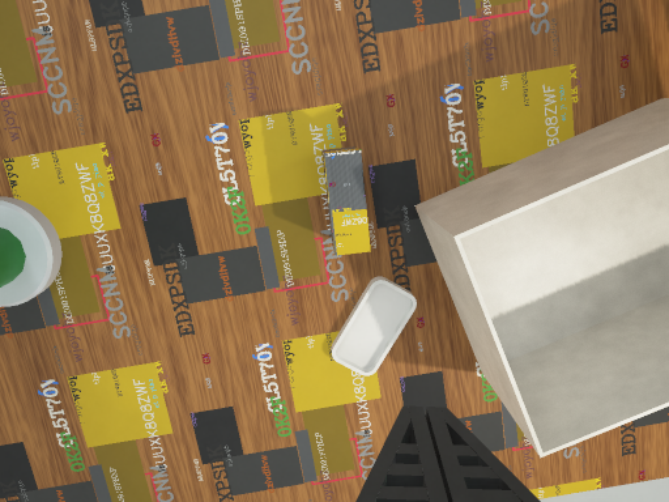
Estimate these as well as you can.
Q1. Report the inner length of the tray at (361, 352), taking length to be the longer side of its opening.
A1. about 0.079 m

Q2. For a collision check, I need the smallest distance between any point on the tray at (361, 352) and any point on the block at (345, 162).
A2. about 0.039 m

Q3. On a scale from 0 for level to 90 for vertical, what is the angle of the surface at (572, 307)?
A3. about 0°

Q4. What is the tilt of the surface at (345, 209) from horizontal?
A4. about 0°

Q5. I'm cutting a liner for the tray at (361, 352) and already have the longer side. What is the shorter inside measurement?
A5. about 0.038 m

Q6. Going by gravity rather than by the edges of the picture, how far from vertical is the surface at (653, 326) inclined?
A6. about 0°

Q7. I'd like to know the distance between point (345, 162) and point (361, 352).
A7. about 0.182 m

